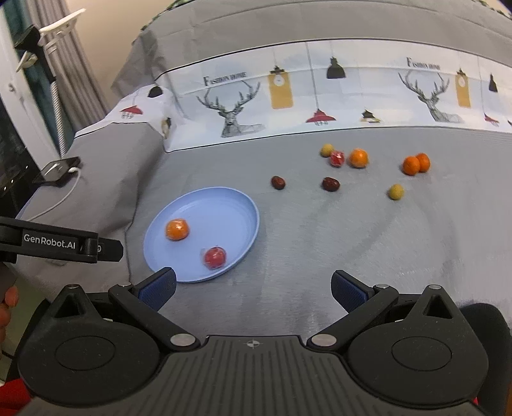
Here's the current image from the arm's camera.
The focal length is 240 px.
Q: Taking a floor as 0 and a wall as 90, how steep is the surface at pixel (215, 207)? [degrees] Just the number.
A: 5
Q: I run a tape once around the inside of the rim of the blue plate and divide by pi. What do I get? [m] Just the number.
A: 0.18
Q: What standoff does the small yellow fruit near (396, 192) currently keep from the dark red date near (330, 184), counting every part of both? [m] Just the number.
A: 0.09
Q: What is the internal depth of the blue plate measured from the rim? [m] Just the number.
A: 0.02
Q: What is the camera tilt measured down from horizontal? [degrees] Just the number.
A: 43
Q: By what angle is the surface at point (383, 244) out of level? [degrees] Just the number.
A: 0
